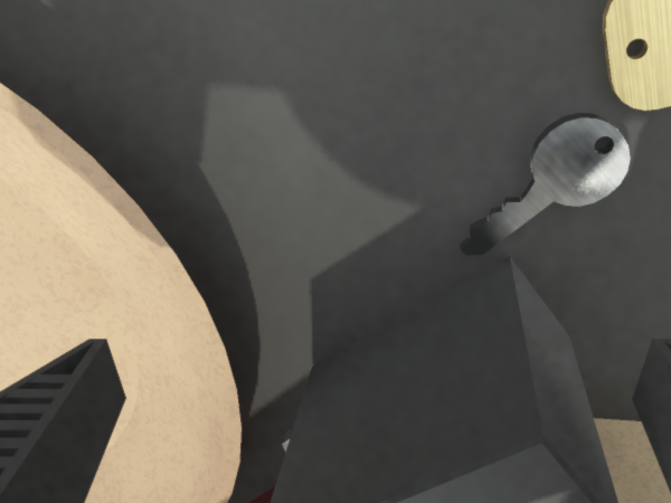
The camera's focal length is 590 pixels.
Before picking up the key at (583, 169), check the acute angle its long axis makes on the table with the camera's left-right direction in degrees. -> 38
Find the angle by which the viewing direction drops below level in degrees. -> 59
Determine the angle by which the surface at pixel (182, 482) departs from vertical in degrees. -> 59
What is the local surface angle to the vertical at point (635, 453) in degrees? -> 0
